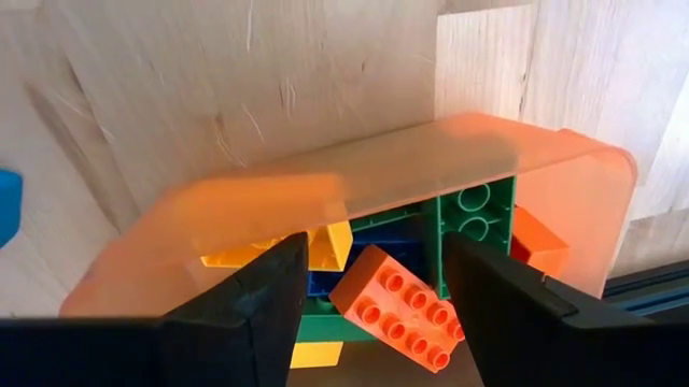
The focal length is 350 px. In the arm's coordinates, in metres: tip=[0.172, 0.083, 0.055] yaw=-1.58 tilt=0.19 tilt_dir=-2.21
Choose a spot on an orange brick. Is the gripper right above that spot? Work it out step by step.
Orange brick: pixel (398, 306)
Where the gripper would land: (345, 170)
Offset right in the picture: about 0.016 m
Offset up in the picture: about -0.047 m
Picture right, in the arm's axes = (cos(yaw), sin(yaw)) = (cos(-1.58), sin(-1.58)) = (-0.009, -1.000)
Picture up, in the arm's axes = (-sin(yaw), cos(yaw)) = (1.000, -0.009)
Move = offset right * picture right + offset up * picture up = 0.016 * (-0.009, -1.000) + (-0.047) * (1.000, -0.009) = (-0.047, -0.016) m
New position = tip + move = (0.172, 0.083) + (-0.047, -0.016) = (0.125, 0.067) m
Length of the move = sqrt((-0.047)^2 + (-0.016)^2) = 0.050 m
Lined up (within 0.02 m)? 0.050 >= 0.02, so no
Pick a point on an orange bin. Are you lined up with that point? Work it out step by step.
Orange bin: pixel (322, 184)
Where the gripper would land: (345, 170)
Offset right in the picture: about -0.015 m
Offset up in the picture: about 0.015 m (measured in the arm's xy plane; from this camera angle, the point appears below the landing spot)
Picture right, in the arm's axes = (cos(yaw), sin(yaw)) = (cos(-1.58), sin(-1.58)) = (-0.009, -1.000)
Picture up, in the arm's axes = (-sin(yaw), cos(yaw)) = (1.000, -0.009)
Move = offset right * picture right + offset up * picture up = -0.015 * (-0.009, -1.000) + 0.015 * (1.000, -0.009) = (0.015, 0.015) m
New position = tip + move = (0.172, 0.083) + (0.015, 0.015) = (0.187, 0.098) m
Length of the move = sqrt(0.015^2 + 0.015^2) = 0.021 m
Lined up (within 0.02 m)? 0.021 >= 0.02, so no
